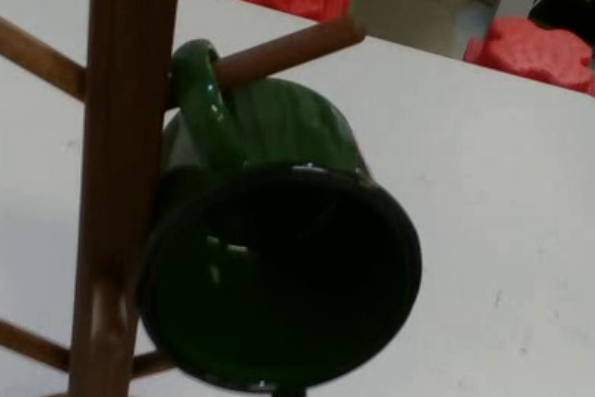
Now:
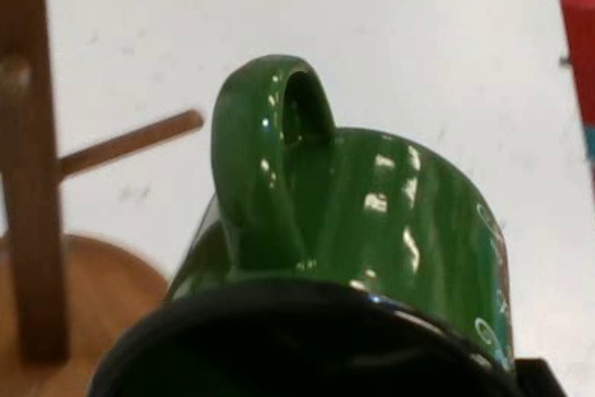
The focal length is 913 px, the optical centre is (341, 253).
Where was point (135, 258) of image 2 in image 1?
out of view
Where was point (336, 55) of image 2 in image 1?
hidden
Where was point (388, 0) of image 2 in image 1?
[449, 150]
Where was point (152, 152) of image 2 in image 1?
hidden
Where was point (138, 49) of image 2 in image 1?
hidden
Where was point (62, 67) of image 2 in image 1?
hidden
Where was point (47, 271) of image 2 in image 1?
out of view
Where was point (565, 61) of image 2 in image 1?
out of view
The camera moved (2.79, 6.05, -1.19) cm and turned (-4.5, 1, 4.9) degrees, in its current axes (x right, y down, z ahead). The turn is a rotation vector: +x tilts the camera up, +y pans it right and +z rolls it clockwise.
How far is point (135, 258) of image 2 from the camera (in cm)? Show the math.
Same point in image 1: out of view, so can't triangulate
Depth ≈ 51.6 cm
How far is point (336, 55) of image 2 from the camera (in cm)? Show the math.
Same point in image 1: hidden, so can't triangulate
Depth ≈ 71.5 cm
